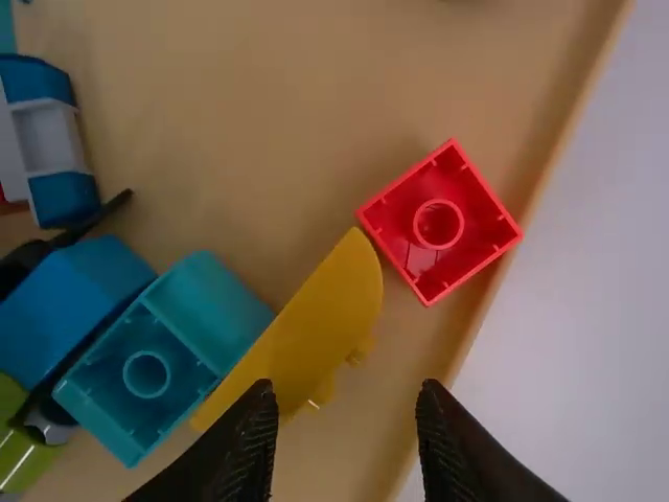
What's the left-right and up-down distance between where the gripper is pointing and the red block?
[A] 2.7cm to the left, 3.0cm down
[B] 2.7cm to the right, 3.0cm down
[C] 2.7cm to the right, 3.0cm up
[D] 2.7cm to the left, 3.0cm up
Answer:
C
What's the approach-axis offset to the red block from the fingertips?
[A] 2.3cm
[B] 3.7cm
Answer:
B
